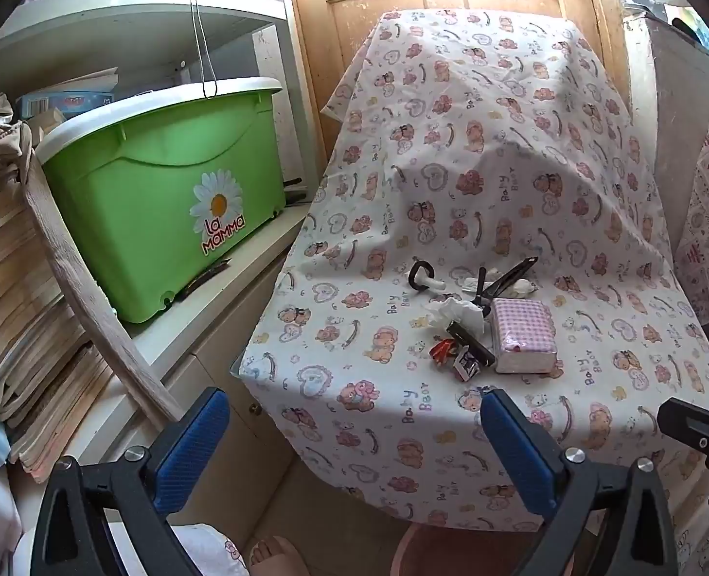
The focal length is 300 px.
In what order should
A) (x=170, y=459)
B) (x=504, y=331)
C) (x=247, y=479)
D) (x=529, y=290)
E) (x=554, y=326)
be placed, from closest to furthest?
(x=170, y=459) → (x=504, y=331) → (x=554, y=326) → (x=529, y=290) → (x=247, y=479)

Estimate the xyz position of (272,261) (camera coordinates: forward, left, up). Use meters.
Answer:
(0.471, 0.133, 0.043)

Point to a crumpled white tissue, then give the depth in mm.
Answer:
(457, 313), 233 mm

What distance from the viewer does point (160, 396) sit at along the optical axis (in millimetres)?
253

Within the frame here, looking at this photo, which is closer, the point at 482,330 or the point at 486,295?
the point at 482,330

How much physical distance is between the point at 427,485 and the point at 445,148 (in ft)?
1.25

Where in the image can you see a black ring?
(421, 276)

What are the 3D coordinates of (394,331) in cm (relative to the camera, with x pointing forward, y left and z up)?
(28.7, -3.9, -4.2)

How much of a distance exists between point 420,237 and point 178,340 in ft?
1.05

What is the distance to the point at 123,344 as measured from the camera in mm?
230

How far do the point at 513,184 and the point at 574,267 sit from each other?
13.2 centimetres

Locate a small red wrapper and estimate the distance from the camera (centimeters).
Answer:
(440, 351), 23.5 centimeters

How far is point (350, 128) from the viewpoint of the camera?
430mm

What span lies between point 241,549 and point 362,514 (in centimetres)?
27.0

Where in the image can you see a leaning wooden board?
(93, 300)

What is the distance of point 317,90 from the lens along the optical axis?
0.62 meters

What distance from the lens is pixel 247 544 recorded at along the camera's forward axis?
40.9cm

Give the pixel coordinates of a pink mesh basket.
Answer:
(452, 563)

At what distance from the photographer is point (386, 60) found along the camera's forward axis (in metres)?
0.39

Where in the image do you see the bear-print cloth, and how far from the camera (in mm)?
(452, 174), 321 mm

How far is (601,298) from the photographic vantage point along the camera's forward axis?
26.8 centimetres

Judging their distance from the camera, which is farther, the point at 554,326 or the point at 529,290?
the point at 529,290

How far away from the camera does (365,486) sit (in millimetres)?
278
